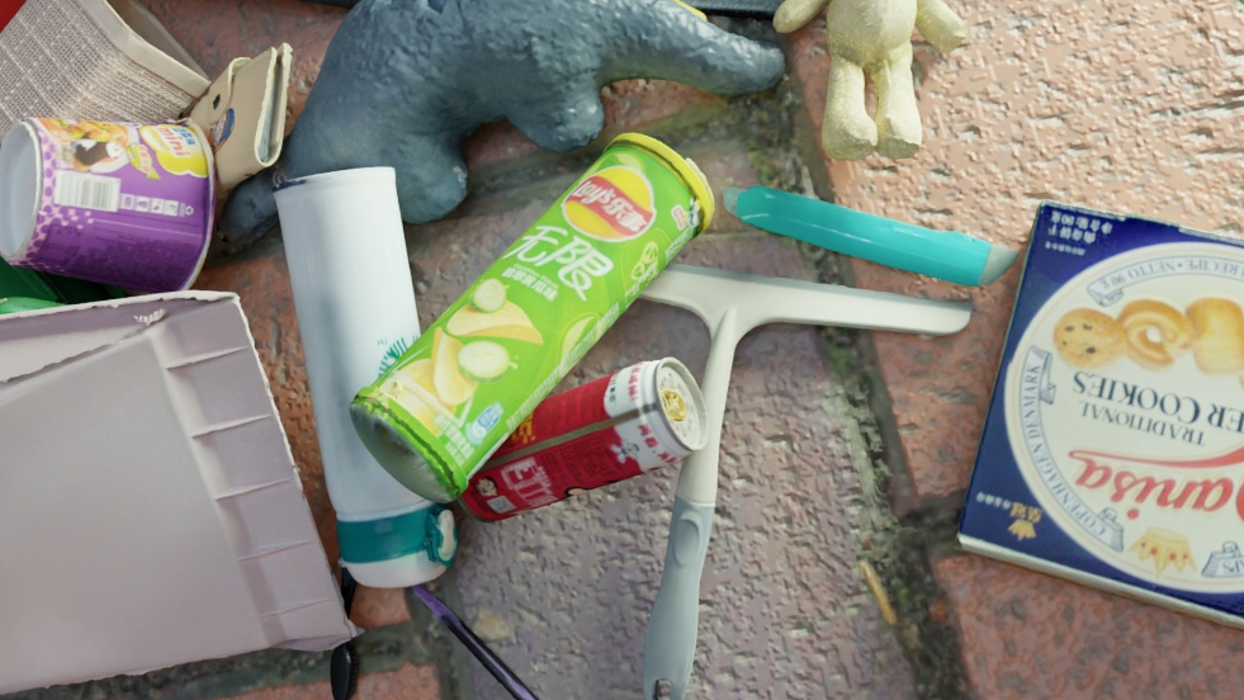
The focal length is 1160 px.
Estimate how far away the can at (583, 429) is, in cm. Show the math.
Edge pixels: (461, 497), (705, 413)
True size parallel to the image plane ≈ 13.5 cm
Apparent size = √((705 − 461)² + (497 − 413)²) = 258 px
Distance = focal length × true size / apparent size = 1160 × 13.5 / 258 = 60.7 cm
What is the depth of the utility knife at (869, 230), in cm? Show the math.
Edge pixels: (724, 202), (1008, 269)
True size parallel to the image plane ≈ 15.9 cm
Apparent size = √((1008 − 724)² + (269 − 202)²) = 292 px
Distance = focal length × true size / apparent size = 1160 × 15.9 / 292 = 63.2 cm
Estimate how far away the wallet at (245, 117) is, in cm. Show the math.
Edge pixels: (234, 58), (233, 188)
True size parallel to the image plane ≈ 7.9 cm
Apparent size = √((234 − 233)² + (188 − 58)²) = 130 px
Distance = focal length × true size / apparent size = 1160 × 7.9 / 130 = 70.5 cm
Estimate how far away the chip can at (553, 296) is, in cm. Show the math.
Edge pixels: (385, 468), (692, 161)
True size parallel to the image plane ≈ 22.5 cm
Apparent size = √((692 − 385)² + (468 − 161)²) = 434 px
Distance = focal length × true size / apparent size = 1160 × 22.5 / 434 = 60.1 cm
